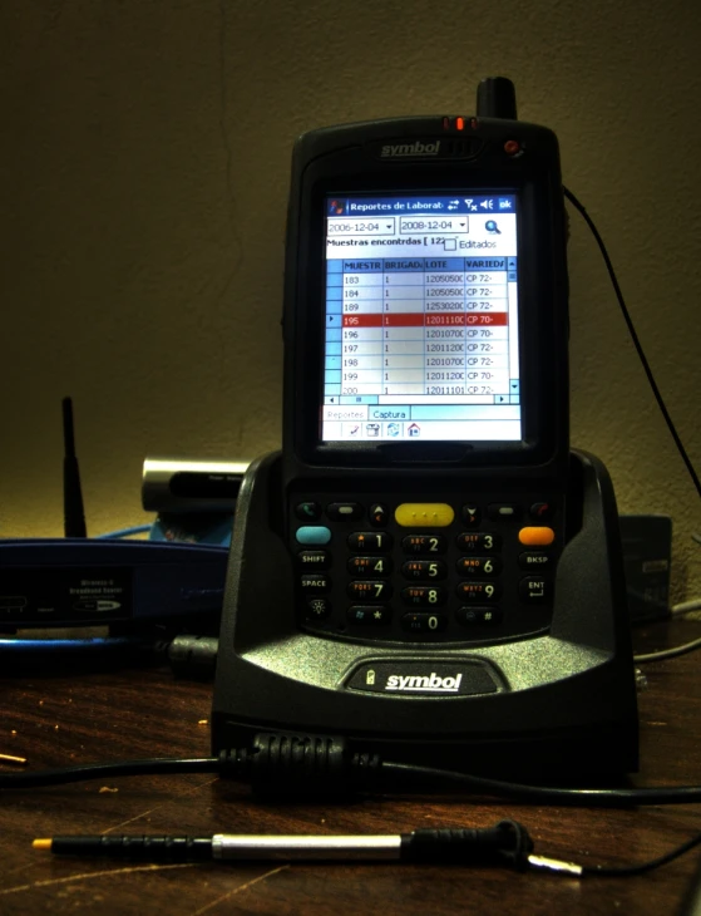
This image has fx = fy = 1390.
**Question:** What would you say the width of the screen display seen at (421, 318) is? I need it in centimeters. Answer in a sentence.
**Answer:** The width across the screen display seen at (421, 318) works out to 5.8 centimeters.

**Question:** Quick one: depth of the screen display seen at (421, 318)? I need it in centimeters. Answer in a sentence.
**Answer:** The estimated depth of the screen display seen at (421, 318) from the camera is 42.0 centimeters.

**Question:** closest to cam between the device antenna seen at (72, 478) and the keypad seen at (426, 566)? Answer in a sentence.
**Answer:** Comparing how far the device antenna seen at (72, 478) and the keypad seen at (426, 566) are from the camera, the nearer is the keypad.

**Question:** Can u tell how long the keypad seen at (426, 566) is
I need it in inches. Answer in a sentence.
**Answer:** The true length of the keypad seen at (426, 566), not its pixel size, is 2.9 inches.

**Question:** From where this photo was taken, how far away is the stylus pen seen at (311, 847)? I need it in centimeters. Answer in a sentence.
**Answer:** From where the picture was taken, the stylus pen seen at (311, 847) is about 31.2 centimeters away.

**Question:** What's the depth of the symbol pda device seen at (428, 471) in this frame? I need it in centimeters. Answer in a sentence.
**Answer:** The symbol pda device seen at (428, 471) lies at roughly 40.3 centimeters from the camera.

